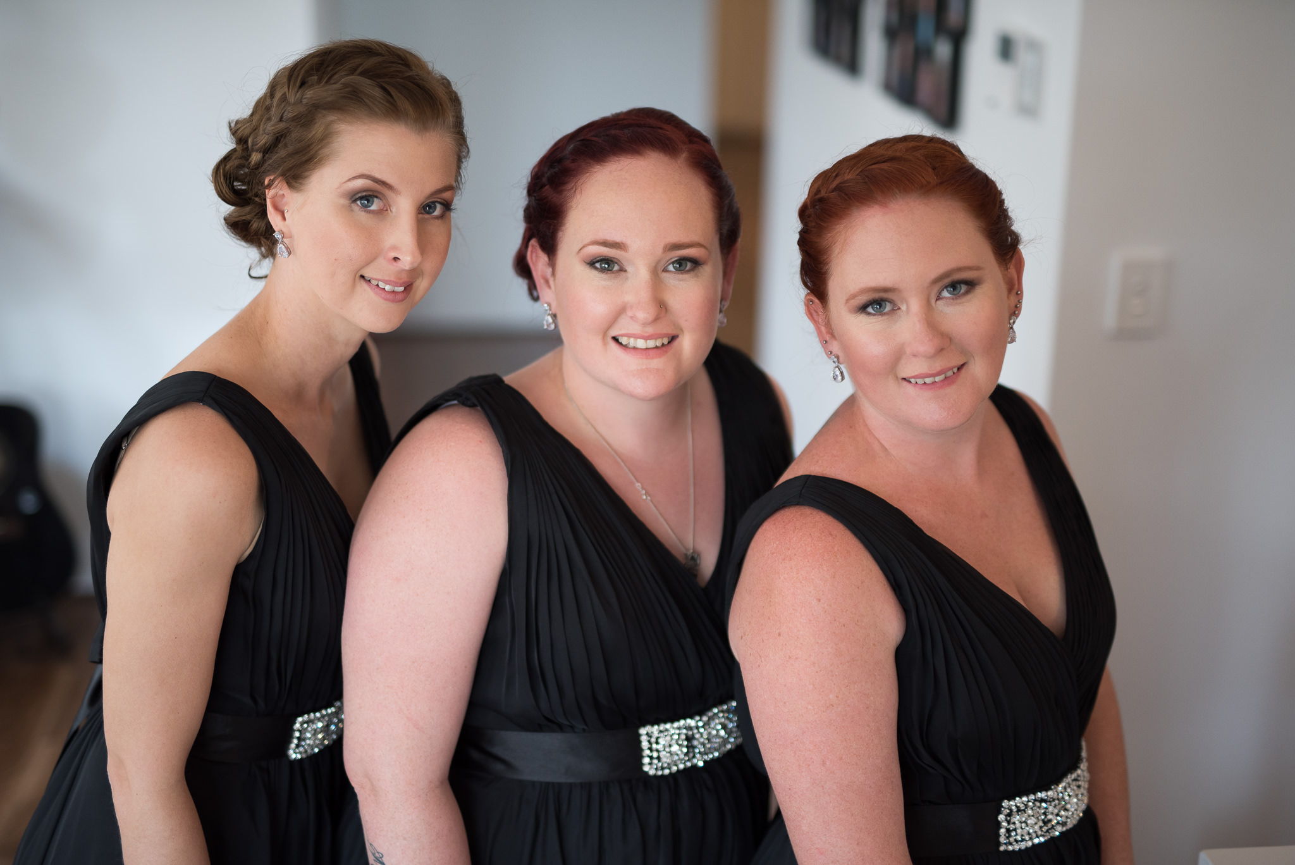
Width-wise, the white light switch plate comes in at 0.07 meters.
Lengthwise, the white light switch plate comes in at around 0.11 meters.
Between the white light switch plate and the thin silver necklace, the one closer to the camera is the thin silver necklace.
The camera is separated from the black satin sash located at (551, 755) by 1.34 meters.
